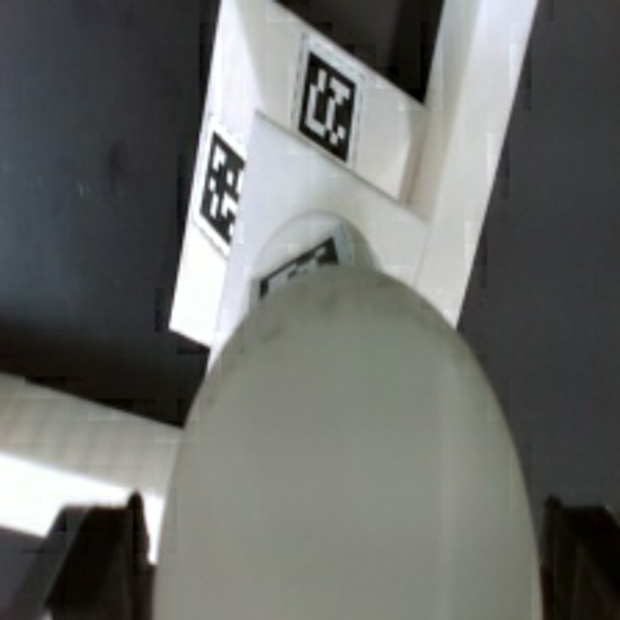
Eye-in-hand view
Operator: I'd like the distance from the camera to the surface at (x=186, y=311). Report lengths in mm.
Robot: Depth: 195 millimeters.
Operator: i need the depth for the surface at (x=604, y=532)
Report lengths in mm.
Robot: It's about 75 millimeters away.
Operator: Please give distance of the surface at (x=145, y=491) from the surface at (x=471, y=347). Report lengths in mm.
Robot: Approximately 158 millimeters.
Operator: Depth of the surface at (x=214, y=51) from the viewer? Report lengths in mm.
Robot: 168 millimeters from the camera.
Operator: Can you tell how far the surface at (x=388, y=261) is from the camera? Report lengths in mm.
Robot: Close to 134 millimeters.
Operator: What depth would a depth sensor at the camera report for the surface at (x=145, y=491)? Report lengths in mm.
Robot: About 178 millimeters from the camera.
